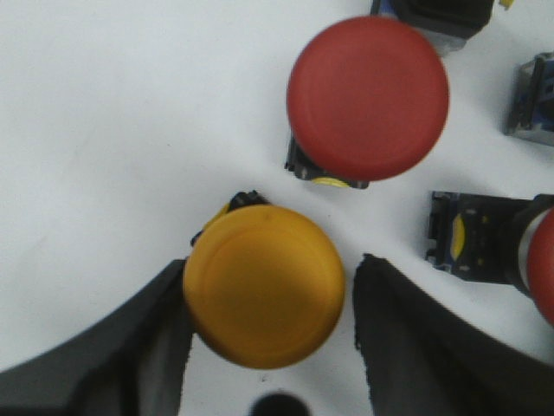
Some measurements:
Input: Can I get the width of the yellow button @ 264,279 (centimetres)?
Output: About 3.7 centimetres
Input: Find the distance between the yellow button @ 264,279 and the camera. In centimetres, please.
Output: About 9.9 centimetres
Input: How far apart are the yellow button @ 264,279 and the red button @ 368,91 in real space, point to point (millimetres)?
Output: About 50 millimetres
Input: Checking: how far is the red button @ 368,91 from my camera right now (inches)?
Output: About 3.9 inches
